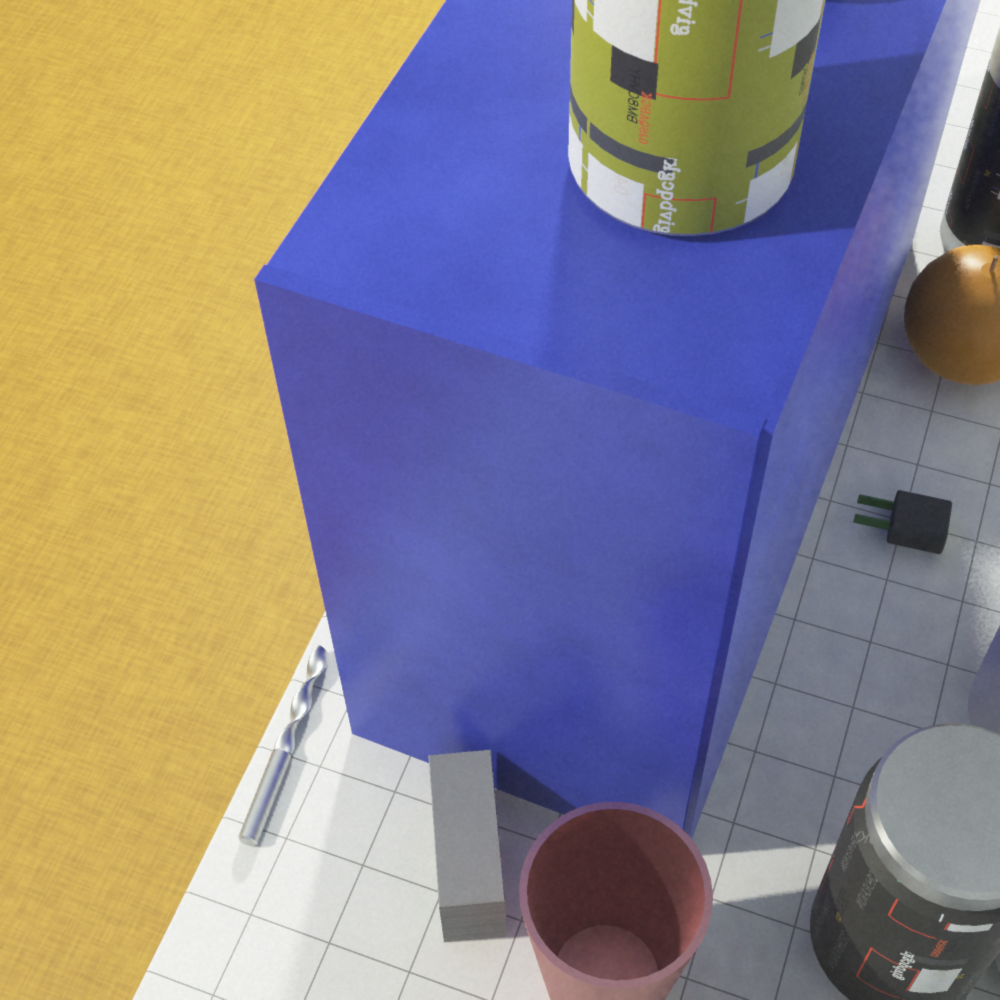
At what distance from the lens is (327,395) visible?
52.7cm

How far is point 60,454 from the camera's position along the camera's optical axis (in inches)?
68.05

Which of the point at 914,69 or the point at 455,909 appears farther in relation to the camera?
the point at 455,909

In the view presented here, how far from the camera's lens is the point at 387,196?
1.680 feet

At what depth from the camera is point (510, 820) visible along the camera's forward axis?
0.727 m

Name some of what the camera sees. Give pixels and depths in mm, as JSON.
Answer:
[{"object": "cup", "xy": [614, 903], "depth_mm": 677}]

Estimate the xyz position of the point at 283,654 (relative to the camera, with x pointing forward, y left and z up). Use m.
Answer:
(1.580, 0.218, -0.156)

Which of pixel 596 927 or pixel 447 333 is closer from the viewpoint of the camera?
pixel 447 333

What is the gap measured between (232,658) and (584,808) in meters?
1.008

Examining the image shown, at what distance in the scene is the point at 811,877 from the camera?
70.8 cm

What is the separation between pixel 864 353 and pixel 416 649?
304 millimetres

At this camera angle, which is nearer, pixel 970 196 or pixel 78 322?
pixel 970 196

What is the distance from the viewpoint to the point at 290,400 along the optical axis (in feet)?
1.769

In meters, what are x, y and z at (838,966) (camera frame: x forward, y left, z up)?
(0.659, -0.142, -0.196)

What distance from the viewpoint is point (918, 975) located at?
2.031 feet

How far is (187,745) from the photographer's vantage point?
152.4 cm

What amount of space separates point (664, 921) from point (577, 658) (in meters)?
0.135

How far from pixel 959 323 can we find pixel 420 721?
13.92 inches
